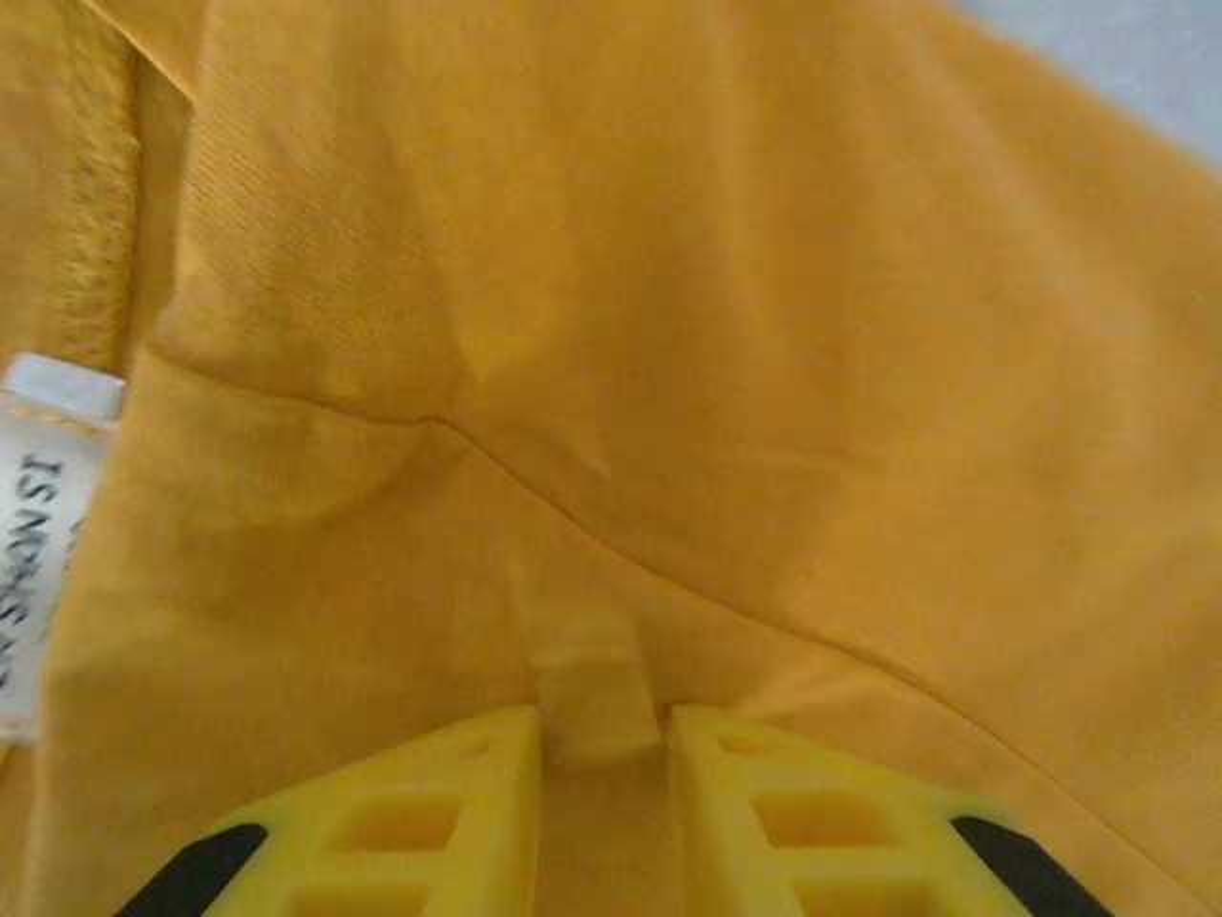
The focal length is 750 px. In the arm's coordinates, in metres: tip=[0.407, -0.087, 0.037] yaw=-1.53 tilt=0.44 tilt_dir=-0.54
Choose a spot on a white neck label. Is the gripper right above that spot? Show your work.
White neck label: pixel (39, 535)
Spot straight below the gripper: (598, 730)
Gap right in the image ~ -0.066 m
Gap up in the image ~ 0.027 m
Image right, in the arm's axes = (cos(yaw), sin(yaw)) = (cos(-1.53), sin(-1.53)) = (0.041, -0.999)
Image up, in the arm's axes = (-sin(yaw), cos(yaw)) = (0.999, 0.041)
Move = gap right * image right + gap up * image up = -0.066 * (0.041, -0.999) + 0.027 * (0.999, 0.041) = (0.024, 0.067) m
New position = tip + move = (0.407, -0.087) + (0.024, 0.067) = (0.431, -0.020) m
Length of the move = sqrt(0.024**2 + 0.067**2) = 0.071 m
Lined up (within 0.02 m)? 0.071 >= 0.02, so no
